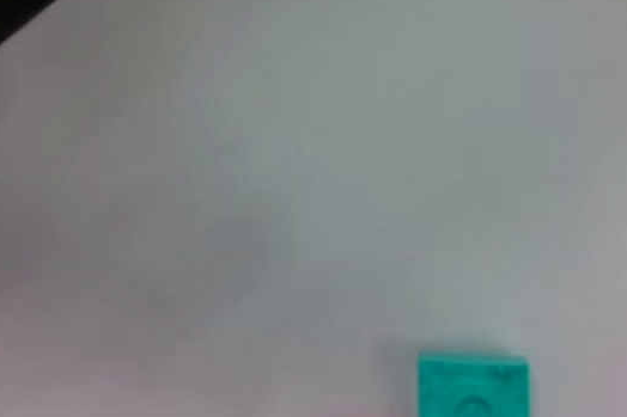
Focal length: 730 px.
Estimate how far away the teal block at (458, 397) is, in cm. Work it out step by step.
Actual size: about 3.1 cm
Opposite edges: (419, 397), (529, 397)
Apparent size = 529 - 419 = 110 px
Depth = focal length * actual size / apparent size = 730 * 3.1 / 110 = 20.6 cm
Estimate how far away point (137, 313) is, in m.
0.238
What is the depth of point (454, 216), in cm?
22.1
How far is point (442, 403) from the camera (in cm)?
21.2
